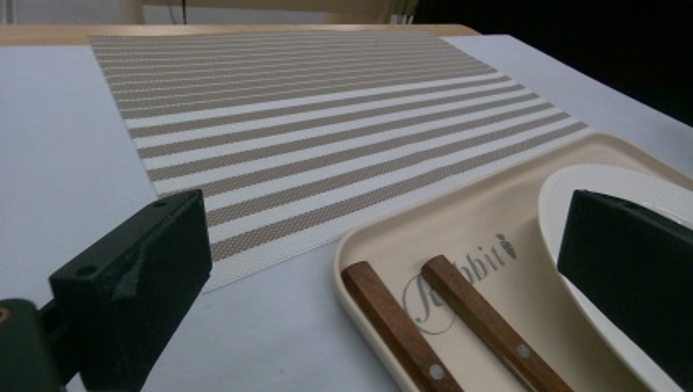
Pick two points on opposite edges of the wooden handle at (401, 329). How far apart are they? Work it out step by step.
Physical span: about 1.6 cm
Edge pixels: (385, 342), (412, 322)
Span in pixels = sqrt((412 - 385)^2 + (342 - 322)^2) = 34 px
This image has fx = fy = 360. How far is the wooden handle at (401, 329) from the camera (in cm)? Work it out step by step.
Distance = focal length * physical span / span in pixels = 360 * 1.6 / 34 = 16.9 cm
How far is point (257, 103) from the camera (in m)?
0.30
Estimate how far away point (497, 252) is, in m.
0.23
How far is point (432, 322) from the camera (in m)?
0.18
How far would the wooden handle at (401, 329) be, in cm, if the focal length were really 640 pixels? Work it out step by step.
Distance = focal length * physical span / span in pixels = 640 * 1.6 / 34 = 30.1 cm
